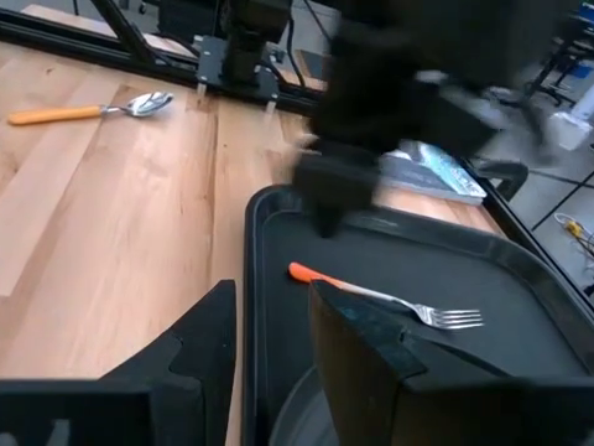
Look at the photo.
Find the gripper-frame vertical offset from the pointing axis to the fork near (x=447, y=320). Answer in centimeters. 15.6 centimeters down
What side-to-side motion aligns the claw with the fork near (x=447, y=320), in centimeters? 18.1 centimeters right
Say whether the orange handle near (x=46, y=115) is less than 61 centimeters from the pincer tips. yes
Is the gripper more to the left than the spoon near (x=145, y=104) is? no
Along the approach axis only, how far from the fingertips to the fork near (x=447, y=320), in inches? about 8.6 inches
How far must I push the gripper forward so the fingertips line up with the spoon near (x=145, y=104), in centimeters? about 42.5 centimeters
